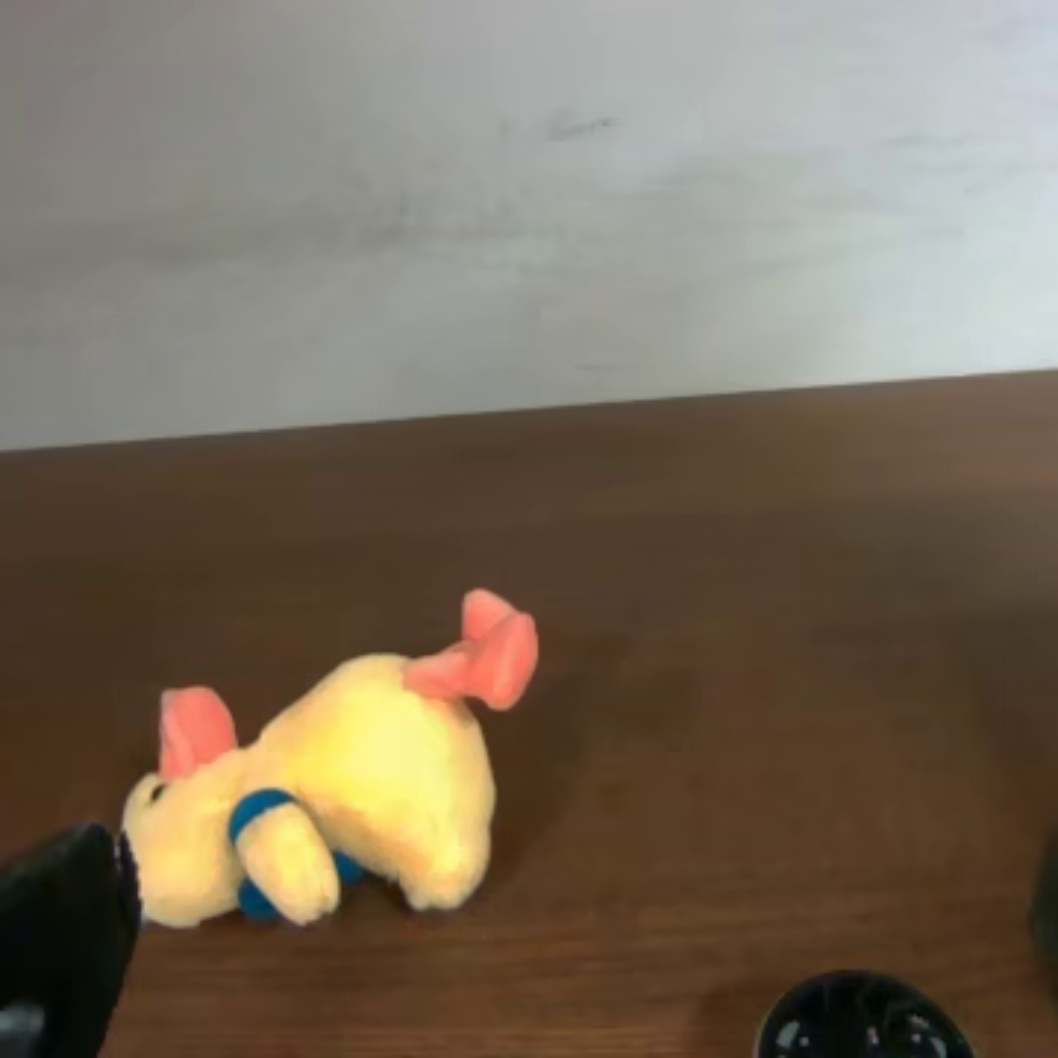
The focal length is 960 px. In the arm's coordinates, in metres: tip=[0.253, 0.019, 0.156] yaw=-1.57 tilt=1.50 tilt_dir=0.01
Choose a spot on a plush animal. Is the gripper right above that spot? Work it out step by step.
Plush animal: at (357, 792)
Going straight down, the gripper lands: below the picture
Offset right in the picture ≈ -0.083 m
Offset up in the picture ≈ 0.140 m
Picture right, in the arm's axes = (cos(yaw), sin(yaw)) = (cos(-1.57), sin(-1.57)) = (0.001, -1.000)
Picture up, in the arm's axes = (-sin(yaw), cos(yaw)) = (1.000, 0.001)
Move = offset right × picture right + offset up × picture up = -0.083 × (0.001, -1.000) + 0.140 × (1.000, 0.001) = (0.140, 0.083) m
Goal = tip + move = (0.253, 0.019) + (0.140, 0.083) = (0.393, 0.102) m
Distance to move = √(0.140² + 0.083²) = 0.163 m
Lined up (within 0.02 m)? 0.163 ≥ 0.02, so no
